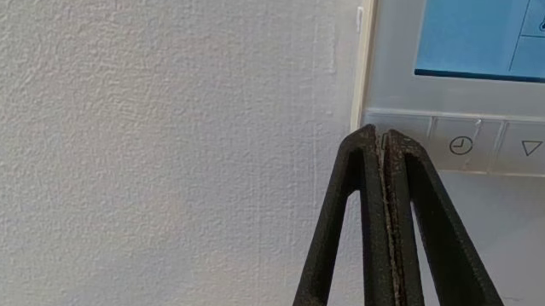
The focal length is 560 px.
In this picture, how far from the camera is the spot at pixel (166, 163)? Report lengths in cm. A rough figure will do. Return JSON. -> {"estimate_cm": 15}
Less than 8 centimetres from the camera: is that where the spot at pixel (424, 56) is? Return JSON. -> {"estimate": false}
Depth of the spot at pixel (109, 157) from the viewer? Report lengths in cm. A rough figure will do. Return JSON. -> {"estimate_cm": 15}
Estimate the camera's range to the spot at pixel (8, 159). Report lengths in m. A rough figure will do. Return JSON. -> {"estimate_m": 0.15}
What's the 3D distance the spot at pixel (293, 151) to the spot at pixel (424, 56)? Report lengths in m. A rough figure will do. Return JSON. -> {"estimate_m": 0.05}
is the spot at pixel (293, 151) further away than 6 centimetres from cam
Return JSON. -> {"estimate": true}
